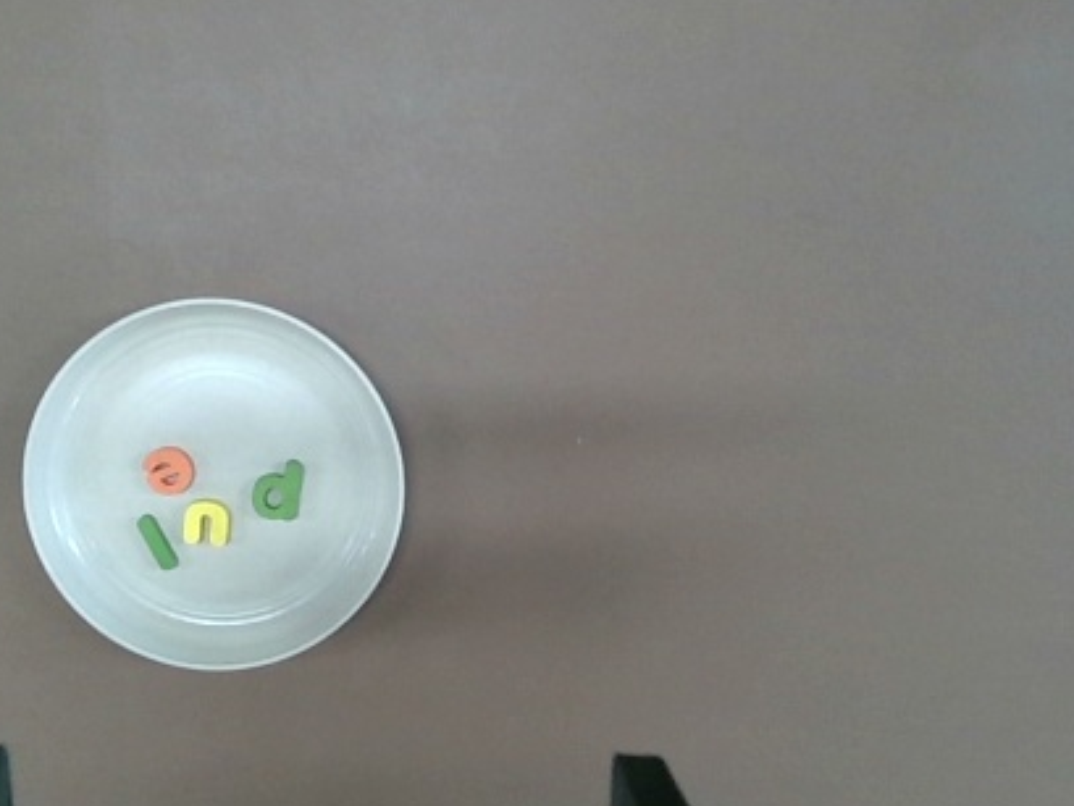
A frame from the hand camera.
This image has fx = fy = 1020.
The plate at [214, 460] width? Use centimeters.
19.6 cm
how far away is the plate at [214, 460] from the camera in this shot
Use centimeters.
54.5 cm
